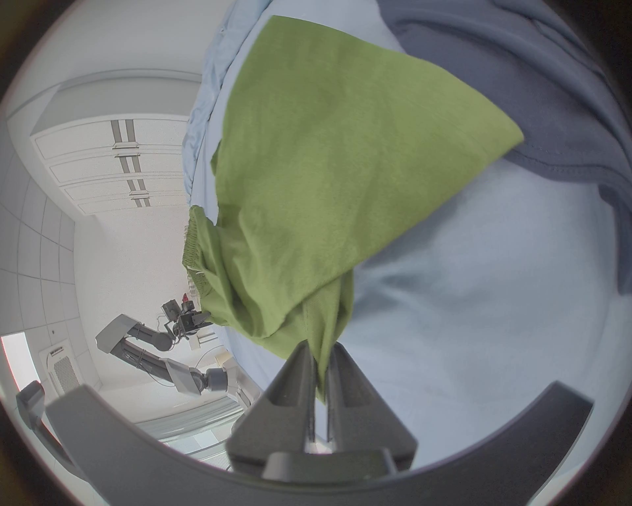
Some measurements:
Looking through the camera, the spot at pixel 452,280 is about 0.2 feet away.
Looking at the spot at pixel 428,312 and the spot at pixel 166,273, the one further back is the spot at pixel 166,273.
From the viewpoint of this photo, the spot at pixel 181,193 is 5.6 feet away.
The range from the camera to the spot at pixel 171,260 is 7.9 feet.
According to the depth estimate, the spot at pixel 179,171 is 4.4 feet from the camera.
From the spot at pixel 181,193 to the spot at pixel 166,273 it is 5.2 feet.
